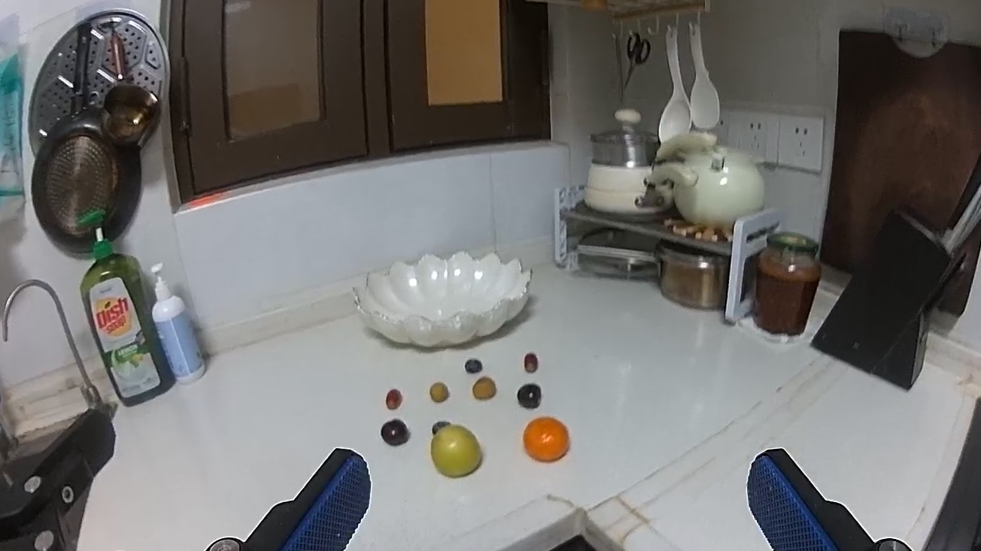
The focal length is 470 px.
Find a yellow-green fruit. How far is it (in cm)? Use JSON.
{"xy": [454, 446], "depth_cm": 40.8}
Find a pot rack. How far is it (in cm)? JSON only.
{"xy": [750, 229], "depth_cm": 64.0}
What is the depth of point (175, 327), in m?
0.51
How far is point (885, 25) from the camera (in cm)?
46.2
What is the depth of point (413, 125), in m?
0.80
